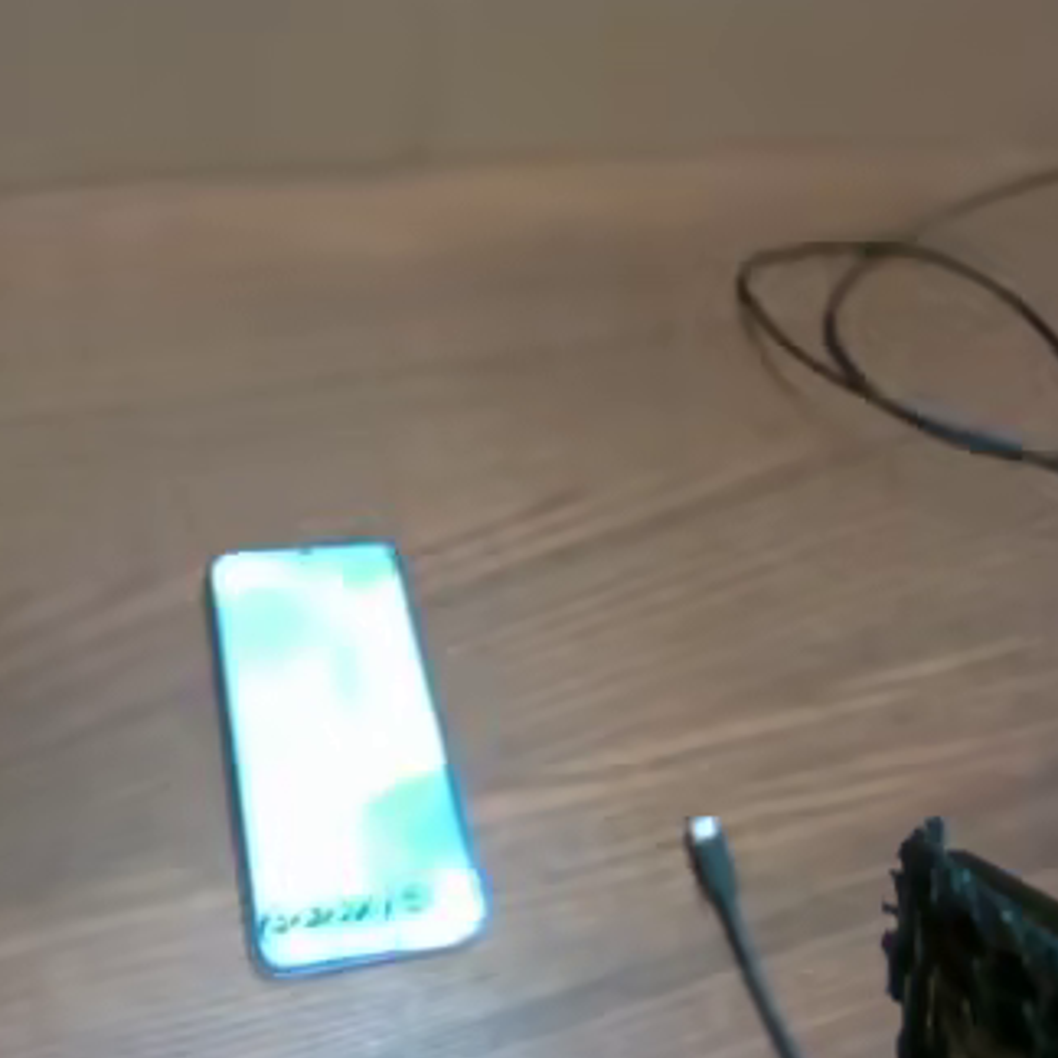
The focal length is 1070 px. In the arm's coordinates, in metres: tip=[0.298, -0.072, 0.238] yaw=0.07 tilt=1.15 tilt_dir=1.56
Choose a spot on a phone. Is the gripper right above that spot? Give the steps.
Phone: pixel (341, 755)
Going straight down, the gripper lands: below the image
Offset right in the image ≈ 0.025 m
Offset up in the image ≈ 0.137 m
Image right, in the arm's axes = (cos(yaw), sin(yaw)) = (cos(0.07), sin(0.07)) = (0.998, 0.070)
Image up, in the arm's axes = (-sin(yaw), cos(yaw)) = (-0.070, 0.998)
Move = offset right * image right + offset up * image up = 0.025 * (0.998, 0.070) + 0.137 * (-0.070, 0.998) = (0.015, 0.138) m
Goal = tip + move = (0.298, -0.072) + (0.015, 0.138) = (0.313, 0.066) m
Distance to move = sqrt(0.015^2 + 0.138^2) = 0.139 m
Lined up (within 0.02 m)? 0.139 >= 0.02, so no
